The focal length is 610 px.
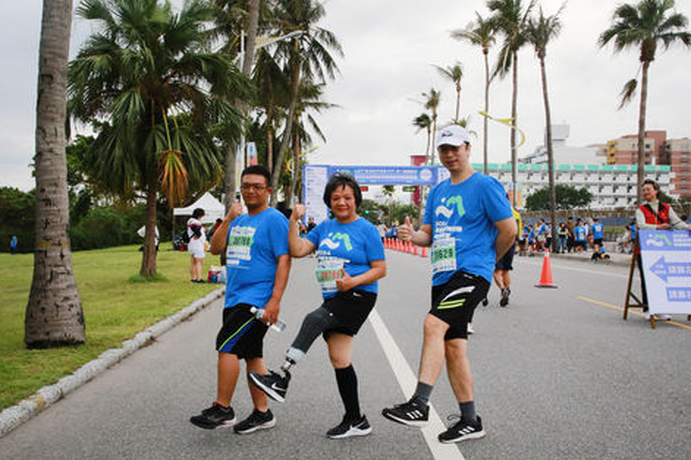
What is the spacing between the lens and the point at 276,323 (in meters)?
3.95

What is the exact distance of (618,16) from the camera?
93.3 feet

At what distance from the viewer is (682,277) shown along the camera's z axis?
868 centimetres

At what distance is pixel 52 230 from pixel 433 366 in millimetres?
5047

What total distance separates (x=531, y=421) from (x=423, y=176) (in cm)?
3791

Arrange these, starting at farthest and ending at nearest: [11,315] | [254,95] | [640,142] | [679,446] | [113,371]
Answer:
[640,142] > [254,95] > [11,315] > [113,371] > [679,446]

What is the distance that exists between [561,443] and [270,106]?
102ft

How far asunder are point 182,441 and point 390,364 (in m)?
2.73

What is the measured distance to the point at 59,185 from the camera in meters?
6.97

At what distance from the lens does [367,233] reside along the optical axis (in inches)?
157

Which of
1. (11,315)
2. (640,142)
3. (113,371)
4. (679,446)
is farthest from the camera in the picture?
(640,142)

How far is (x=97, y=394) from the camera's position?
5.28 metres

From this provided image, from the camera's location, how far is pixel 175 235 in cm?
4716

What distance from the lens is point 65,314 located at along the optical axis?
6.88 meters

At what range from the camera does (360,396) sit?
500cm

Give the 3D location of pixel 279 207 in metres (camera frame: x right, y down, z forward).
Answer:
(-0.48, -0.16, 4.43)

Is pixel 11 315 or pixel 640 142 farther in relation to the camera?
pixel 640 142

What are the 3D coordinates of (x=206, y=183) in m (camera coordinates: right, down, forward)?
(-3.45, -1.14, 15.09)

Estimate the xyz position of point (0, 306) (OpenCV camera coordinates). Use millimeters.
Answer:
(-6399, 1431, 11194)

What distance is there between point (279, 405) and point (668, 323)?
6.63 m

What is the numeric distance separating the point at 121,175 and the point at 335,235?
1131 cm

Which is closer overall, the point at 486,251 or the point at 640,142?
the point at 486,251

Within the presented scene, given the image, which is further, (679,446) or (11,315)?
(11,315)
